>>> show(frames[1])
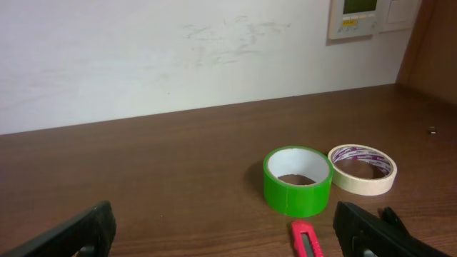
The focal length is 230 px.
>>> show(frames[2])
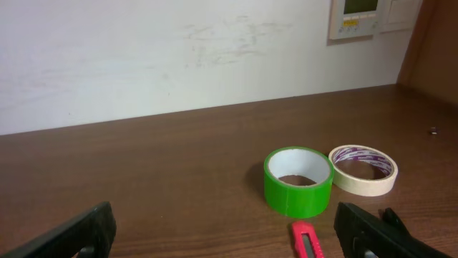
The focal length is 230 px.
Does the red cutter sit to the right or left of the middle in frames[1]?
right
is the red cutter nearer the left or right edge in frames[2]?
right
